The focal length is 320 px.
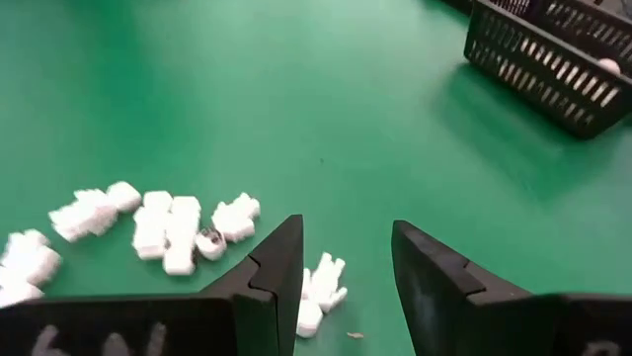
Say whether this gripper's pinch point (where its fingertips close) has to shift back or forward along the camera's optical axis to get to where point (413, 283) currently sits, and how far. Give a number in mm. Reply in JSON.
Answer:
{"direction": "back", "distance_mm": 25}

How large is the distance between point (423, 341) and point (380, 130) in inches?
6.29

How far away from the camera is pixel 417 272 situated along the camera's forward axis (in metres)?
0.081

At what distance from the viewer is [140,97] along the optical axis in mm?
217

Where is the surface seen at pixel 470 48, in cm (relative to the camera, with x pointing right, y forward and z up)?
(13.9, 28.9, 11.9)

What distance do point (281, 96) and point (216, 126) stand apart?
0.180 feet

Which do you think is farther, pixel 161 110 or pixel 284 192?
pixel 161 110

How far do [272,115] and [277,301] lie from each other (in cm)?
17.1

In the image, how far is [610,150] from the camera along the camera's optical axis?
230 millimetres

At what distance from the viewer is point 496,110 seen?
253mm

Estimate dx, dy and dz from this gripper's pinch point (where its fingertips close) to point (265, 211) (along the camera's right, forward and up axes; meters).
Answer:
(-0.038, 0.056, 0.002)

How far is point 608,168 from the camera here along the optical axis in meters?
0.214

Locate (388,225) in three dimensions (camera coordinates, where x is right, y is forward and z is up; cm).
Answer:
(3.7, 16.6, -2.4)

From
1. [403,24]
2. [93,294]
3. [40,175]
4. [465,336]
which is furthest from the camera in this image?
[403,24]

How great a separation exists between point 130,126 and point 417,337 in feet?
0.647

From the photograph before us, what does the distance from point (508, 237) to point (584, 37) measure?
0.810 feet

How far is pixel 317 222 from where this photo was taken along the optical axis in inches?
6.42

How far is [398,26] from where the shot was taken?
34.5 centimetres

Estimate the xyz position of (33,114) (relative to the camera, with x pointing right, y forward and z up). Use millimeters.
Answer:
(-175, 195, 40)

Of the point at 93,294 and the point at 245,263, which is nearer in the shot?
the point at 245,263

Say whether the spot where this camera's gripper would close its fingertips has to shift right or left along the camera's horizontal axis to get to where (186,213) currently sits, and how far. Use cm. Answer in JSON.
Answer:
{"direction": "left", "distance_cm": 7.3}

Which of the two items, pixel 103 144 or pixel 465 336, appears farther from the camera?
pixel 103 144

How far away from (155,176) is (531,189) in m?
0.220

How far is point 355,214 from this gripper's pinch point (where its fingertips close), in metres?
0.060

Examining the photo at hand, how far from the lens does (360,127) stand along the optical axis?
22.0 cm

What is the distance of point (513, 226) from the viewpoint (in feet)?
0.564

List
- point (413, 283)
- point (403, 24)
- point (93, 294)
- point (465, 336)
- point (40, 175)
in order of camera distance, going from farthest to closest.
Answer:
point (403, 24) > point (40, 175) > point (93, 294) > point (413, 283) > point (465, 336)
